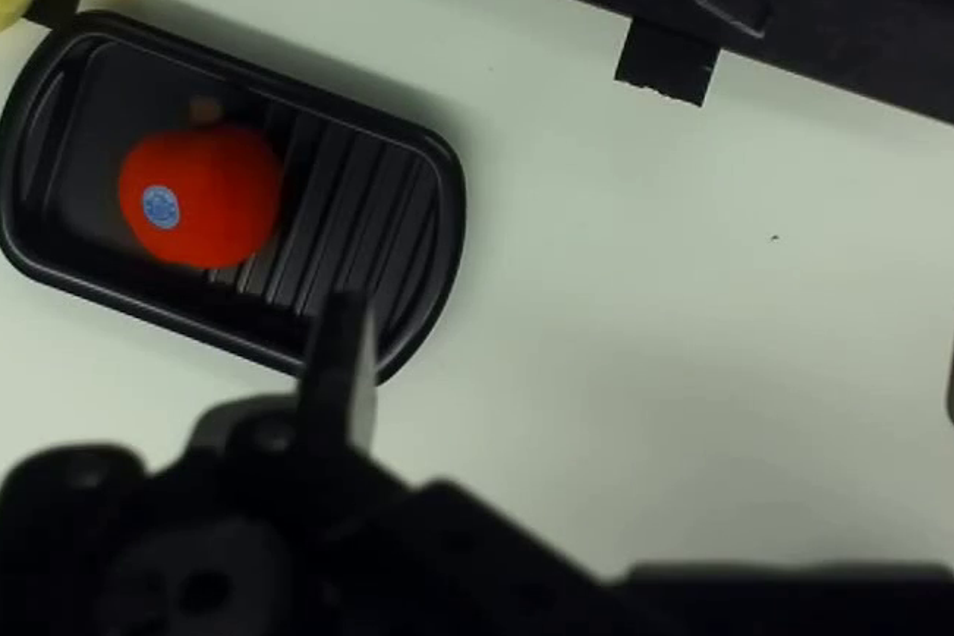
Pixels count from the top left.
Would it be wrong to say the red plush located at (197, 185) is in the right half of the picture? yes
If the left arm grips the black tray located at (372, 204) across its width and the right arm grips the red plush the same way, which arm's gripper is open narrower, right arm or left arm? right arm
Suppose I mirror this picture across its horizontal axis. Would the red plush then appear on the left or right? left
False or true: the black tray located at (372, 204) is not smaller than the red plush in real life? true
